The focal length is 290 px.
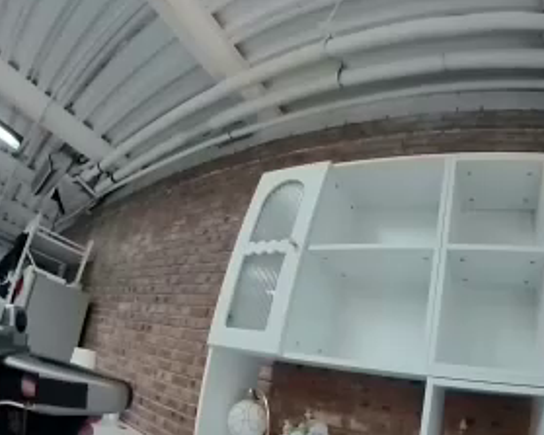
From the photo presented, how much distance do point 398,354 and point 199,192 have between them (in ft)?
6.228

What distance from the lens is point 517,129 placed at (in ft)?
3.571

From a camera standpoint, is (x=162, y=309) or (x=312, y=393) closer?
(x=312, y=393)

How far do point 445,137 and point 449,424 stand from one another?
127.8 centimetres

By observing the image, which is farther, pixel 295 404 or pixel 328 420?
pixel 295 404

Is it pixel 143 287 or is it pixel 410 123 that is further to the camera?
pixel 143 287

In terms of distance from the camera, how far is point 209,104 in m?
1.999

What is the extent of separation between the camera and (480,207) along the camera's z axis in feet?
2.895

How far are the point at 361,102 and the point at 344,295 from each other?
1.068 metres

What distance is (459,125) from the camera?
4.259ft

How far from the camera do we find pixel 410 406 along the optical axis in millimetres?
722

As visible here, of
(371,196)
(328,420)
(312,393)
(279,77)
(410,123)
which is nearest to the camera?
(328,420)

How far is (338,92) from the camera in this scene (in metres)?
1.639

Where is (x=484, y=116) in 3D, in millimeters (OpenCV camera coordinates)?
(953, -582, 1248)

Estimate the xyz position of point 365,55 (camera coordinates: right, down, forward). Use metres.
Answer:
(0.366, -0.785, 1.393)

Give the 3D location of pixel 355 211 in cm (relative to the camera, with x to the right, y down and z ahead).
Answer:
(32.5, -3.3, 120.2)

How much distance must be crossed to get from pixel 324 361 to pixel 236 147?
1921 mm

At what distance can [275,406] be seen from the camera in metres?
1.041

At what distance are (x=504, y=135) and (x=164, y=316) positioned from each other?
6.774 feet

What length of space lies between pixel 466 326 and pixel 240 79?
1.670 m

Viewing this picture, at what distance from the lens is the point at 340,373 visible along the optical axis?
3.097 ft

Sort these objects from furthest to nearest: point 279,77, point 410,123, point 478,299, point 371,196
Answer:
point 279,77, point 410,123, point 371,196, point 478,299

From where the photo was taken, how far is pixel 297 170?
115.5cm
